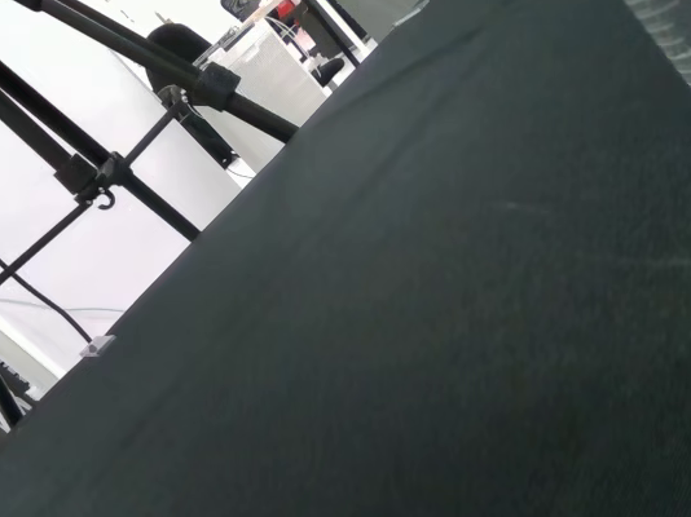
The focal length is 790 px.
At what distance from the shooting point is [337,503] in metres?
0.206

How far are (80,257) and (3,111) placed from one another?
168.3cm

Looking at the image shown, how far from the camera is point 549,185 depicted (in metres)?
0.265

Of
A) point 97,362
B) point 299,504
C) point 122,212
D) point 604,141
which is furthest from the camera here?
point 122,212

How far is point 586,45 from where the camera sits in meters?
0.347

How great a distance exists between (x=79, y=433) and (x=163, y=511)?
17.0cm

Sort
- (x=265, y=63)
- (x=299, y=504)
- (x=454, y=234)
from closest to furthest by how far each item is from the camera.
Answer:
(x=299, y=504) → (x=454, y=234) → (x=265, y=63)

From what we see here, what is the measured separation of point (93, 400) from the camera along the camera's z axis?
18.20 inches

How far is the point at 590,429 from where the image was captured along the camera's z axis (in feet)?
0.531

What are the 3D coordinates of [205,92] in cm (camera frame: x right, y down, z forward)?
(-12.5, -14.8, 71.1)

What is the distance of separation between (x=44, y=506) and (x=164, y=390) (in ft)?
0.245

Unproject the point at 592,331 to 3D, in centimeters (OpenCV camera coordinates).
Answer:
(5.9, 1.7, 18.7)

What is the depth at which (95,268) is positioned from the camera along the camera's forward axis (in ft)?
7.924

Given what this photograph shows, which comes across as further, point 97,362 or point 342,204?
point 97,362

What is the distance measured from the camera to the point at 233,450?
276 mm

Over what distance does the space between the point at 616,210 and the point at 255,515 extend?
5.34 inches

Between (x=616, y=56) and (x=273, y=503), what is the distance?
21.5 centimetres

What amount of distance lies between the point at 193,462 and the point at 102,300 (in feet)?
7.310

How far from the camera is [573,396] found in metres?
0.174

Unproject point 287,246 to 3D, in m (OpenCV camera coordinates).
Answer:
(-0.031, -0.007, 0.432)

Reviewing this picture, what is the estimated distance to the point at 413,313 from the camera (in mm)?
261

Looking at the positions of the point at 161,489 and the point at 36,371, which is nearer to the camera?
the point at 161,489

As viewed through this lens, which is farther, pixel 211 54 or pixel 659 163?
pixel 211 54
